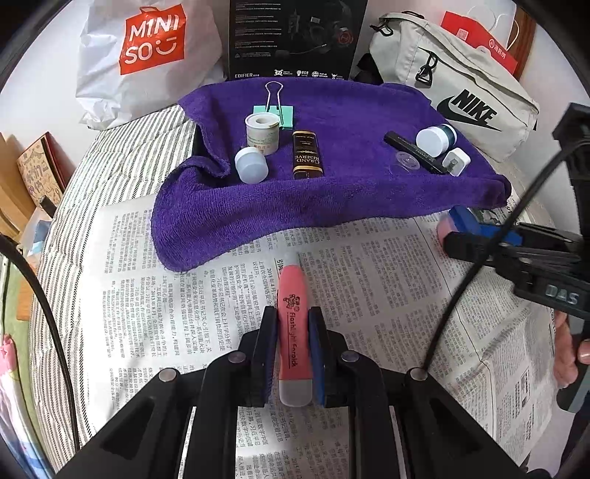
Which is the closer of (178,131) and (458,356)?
(458,356)

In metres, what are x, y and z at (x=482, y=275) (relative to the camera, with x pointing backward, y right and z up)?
(-0.152, 0.174, -0.018)

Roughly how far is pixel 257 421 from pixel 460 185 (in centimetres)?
23.5

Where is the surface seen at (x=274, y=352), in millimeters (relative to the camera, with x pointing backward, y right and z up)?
(-94, -8, -43)

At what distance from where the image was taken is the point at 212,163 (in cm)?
14.5

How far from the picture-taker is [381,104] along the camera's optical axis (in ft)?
0.856

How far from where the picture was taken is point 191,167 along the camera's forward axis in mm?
126

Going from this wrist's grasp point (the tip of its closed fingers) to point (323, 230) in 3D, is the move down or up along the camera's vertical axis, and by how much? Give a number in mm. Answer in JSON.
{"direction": "up", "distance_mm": 53}

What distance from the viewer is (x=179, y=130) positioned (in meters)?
0.213

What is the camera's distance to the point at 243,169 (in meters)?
0.153

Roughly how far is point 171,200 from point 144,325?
78 mm

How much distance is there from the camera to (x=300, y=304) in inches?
4.64

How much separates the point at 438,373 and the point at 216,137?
0.802 feet

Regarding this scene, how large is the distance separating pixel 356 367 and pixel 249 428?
0.071 metres

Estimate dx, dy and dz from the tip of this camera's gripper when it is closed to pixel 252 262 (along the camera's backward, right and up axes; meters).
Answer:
(-0.011, -0.024, 0.031)

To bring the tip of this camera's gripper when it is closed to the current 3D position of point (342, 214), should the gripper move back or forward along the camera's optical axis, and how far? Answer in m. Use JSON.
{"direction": "forward", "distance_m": 0.022}

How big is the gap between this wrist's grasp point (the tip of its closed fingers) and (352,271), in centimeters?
5.0

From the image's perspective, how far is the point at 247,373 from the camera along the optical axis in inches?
2.91

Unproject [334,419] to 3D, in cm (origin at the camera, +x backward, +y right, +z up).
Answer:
(-9.7, 2.3, -8.8)

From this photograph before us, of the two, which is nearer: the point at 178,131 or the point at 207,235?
the point at 207,235

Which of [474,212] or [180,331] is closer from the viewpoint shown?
[180,331]

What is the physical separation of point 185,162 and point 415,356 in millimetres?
191

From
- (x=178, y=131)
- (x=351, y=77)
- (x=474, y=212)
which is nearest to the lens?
(x=474, y=212)

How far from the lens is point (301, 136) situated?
0.617 ft

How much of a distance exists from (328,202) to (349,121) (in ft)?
0.541

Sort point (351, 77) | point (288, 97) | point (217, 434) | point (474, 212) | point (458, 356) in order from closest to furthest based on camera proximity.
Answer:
point (217, 434)
point (458, 356)
point (474, 212)
point (288, 97)
point (351, 77)

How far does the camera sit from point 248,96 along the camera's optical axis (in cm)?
22.1
